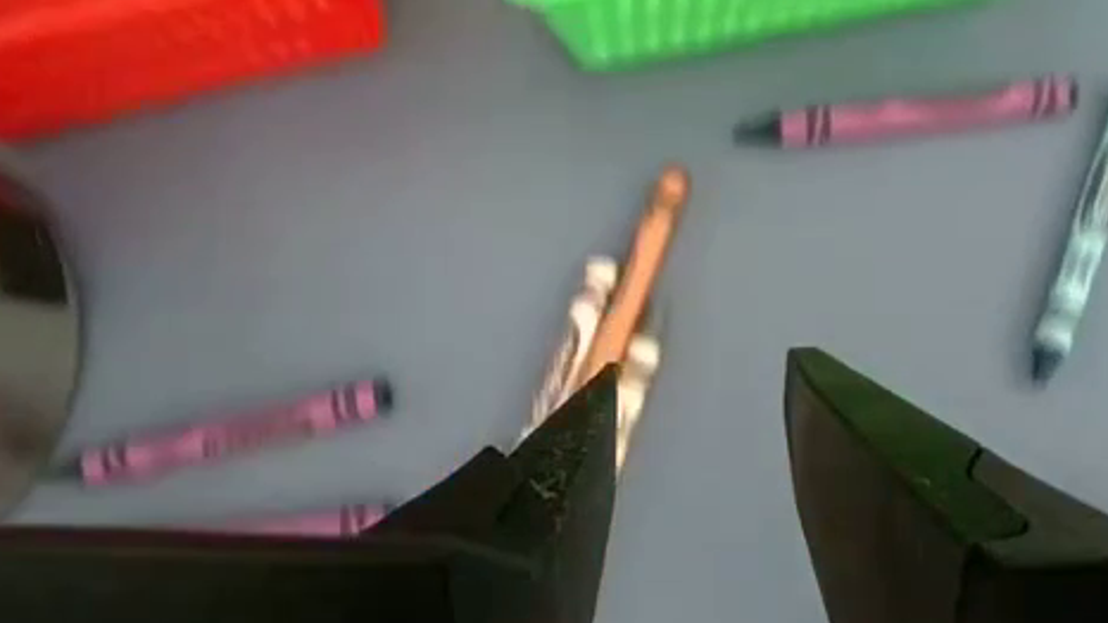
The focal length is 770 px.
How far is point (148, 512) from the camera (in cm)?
19.6
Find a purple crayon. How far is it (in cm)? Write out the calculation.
Position in the image: (1037, 101)
Endpoints: (735, 137), (1075, 95)
Size in the image = sqrt((1075 - 735)^2 + (137 - 95)^2) = 343 px
Real size: about 9.0 cm
Depth = focal length * real size / size in the image = 770 * 9.0 / 343 = 20.2 cm
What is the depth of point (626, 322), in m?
0.194
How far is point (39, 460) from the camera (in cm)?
19.8
